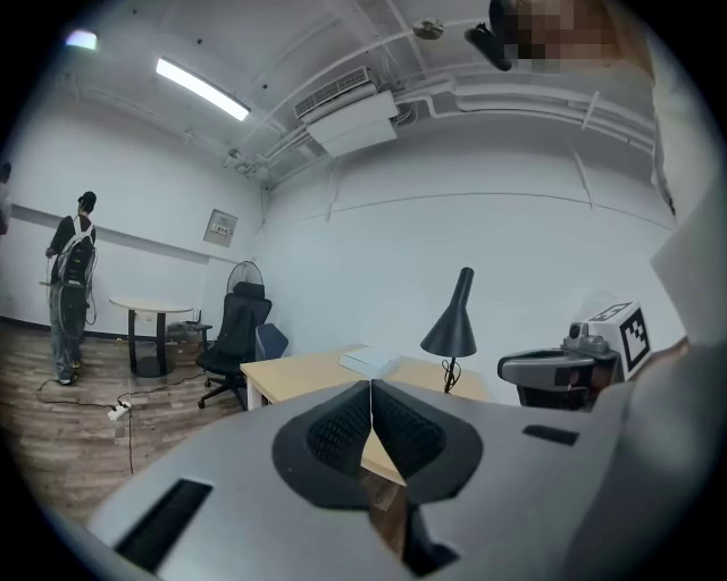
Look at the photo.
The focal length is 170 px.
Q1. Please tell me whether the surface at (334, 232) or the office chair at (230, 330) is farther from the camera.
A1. The surface at (334, 232).

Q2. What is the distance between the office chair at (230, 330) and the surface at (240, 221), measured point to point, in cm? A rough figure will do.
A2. 222 cm.

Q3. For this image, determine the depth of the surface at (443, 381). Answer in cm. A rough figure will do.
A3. 82 cm.

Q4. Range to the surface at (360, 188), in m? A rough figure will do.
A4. 1.78 m.

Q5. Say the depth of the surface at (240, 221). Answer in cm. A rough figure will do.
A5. 252 cm.

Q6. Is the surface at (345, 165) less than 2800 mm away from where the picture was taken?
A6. Yes.

